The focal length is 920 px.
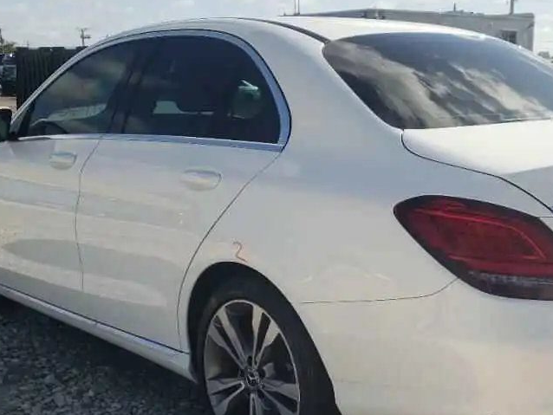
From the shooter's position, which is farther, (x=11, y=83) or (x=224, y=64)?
(x=11, y=83)

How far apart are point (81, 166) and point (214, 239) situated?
1142mm

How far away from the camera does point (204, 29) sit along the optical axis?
13.2 feet

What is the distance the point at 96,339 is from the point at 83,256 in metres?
1.06

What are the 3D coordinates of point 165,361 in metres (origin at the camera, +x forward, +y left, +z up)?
(3.83, 0.46, -0.64)

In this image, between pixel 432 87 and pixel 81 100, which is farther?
pixel 81 100

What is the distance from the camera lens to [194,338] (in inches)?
143

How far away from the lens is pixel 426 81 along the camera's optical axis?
3408 mm

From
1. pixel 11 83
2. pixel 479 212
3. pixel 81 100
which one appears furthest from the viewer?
pixel 11 83

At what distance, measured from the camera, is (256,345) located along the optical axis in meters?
3.34

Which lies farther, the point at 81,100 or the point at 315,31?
the point at 81,100

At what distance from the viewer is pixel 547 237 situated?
2.59m

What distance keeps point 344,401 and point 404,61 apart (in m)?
1.34

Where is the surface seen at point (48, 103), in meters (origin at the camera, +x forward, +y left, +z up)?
(4.91, 1.16, 0.52)

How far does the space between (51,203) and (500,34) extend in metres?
27.2

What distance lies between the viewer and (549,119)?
3313 mm

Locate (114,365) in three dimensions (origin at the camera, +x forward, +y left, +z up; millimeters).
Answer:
(4765, 825, -809)

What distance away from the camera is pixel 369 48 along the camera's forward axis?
3.60m

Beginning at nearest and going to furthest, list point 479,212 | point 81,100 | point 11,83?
point 479,212
point 81,100
point 11,83

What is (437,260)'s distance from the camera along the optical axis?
2652 mm

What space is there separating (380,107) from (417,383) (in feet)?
3.21

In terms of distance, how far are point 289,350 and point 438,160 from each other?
2.78 feet

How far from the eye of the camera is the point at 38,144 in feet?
15.6
